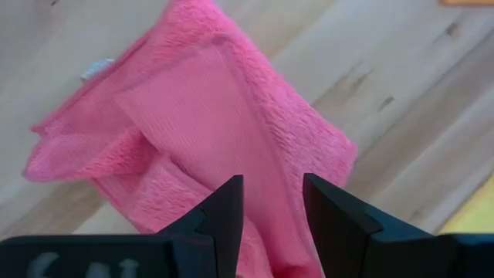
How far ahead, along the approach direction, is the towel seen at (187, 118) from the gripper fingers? 0.042 m ahead.
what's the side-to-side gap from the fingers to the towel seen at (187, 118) Probably 0.045 m to the left.
